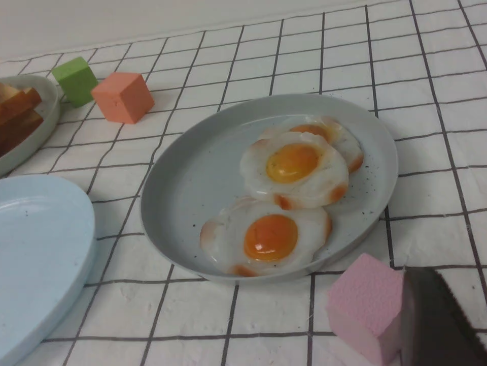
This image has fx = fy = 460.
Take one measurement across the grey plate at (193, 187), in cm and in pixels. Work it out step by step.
Physical size: about 18.2 cm
Edges: (141, 216), (397, 164)
Size in pixels = sqrt((397 - 141)^2 + (216 - 164)^2) = 261 px
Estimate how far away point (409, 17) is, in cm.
48.5
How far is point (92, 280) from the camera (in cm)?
31.5
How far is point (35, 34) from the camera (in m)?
0.596
